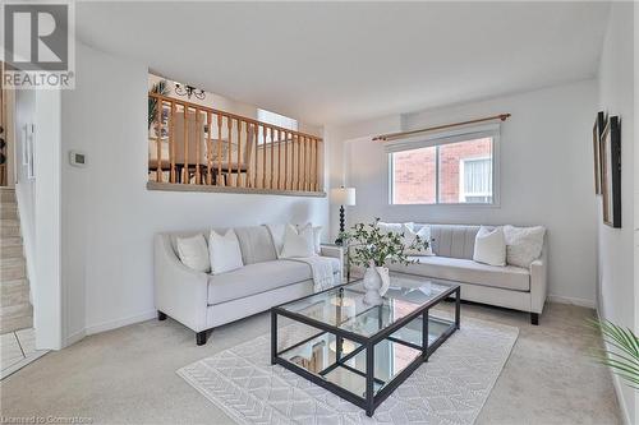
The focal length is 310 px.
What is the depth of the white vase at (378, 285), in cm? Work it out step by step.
Edge pixels: (374, 265), (374, 305)
Real size ≈ 31.4 cm
Size in the image = 305 − 265 = 40 px
Distance = focal length × real size / size in the image = 310 × 31.4 / 40 = 243.3 cm
